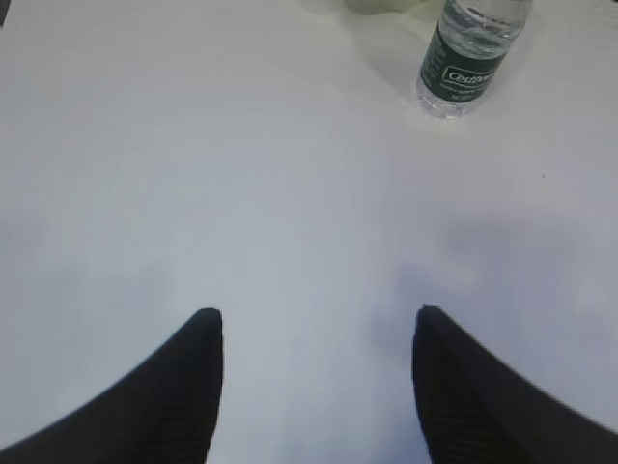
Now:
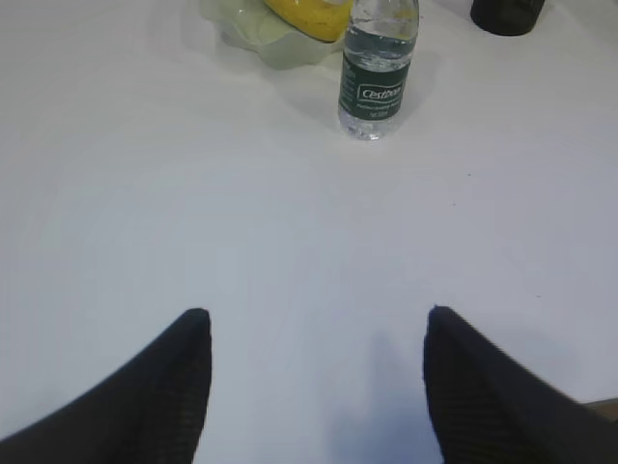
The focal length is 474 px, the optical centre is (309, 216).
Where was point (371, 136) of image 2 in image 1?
[447, 115]
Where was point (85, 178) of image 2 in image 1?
[151, 119]
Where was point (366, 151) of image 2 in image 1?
[438, 131]
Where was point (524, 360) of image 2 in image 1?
[551, 384]
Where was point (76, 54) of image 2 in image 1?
out of view
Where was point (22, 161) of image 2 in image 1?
[92, 91]
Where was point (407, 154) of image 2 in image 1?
[482, 140]
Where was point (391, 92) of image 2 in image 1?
[481, 78]
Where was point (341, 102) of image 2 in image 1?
[422, 74]
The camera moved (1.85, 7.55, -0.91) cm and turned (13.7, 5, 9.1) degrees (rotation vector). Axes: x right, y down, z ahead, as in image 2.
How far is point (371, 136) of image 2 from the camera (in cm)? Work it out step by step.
Match in image 1: (447, 115)
Lens distortion: small
With the camera's turn undone = (447, 115) rotated by (-13.7, -5, -9.1) degrees = (392, 214)
Shift in y = 214 - 136 = 78 px
Pixels from centre = 214 - 216 = -2 px
Depth = (focal length * move down - pixels from centre * move ahead) / shift = (474 * 7.55 - (-2) * (-0.91)) / 78 = (3578.7 - 1.82) / 78 = 3576.88 / 78 = 45.9 cm
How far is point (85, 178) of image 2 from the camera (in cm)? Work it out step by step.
Match in image 1: (151, 119)
Lens distortion: small
With the camera's turn undone = (151, 119) rotated by (-13.7, -5, -9.1) degrees = (101, 262)
Shift in y = 262 - 178 = 84 px
Pixels from centre = 262 - 216 = 46 px
Depth = (focal length * move down - pixels from centre * move ahead) / shift = (474 * 7.55 - 46 * (-0.91)) / 84 = (3578.7 - (-41.86)) / 84 = 3620.56 / 84 = 43.1 cm
